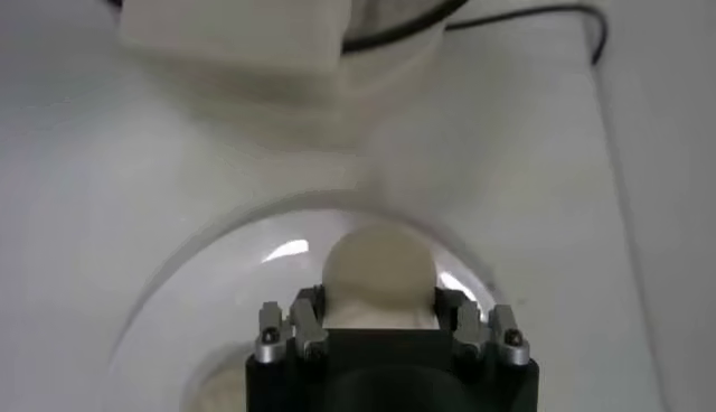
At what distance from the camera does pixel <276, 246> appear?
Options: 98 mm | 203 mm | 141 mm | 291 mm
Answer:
291 mm
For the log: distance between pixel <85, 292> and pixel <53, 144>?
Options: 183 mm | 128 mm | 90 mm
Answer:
128 mm
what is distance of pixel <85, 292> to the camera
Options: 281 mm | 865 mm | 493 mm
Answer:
281 mm
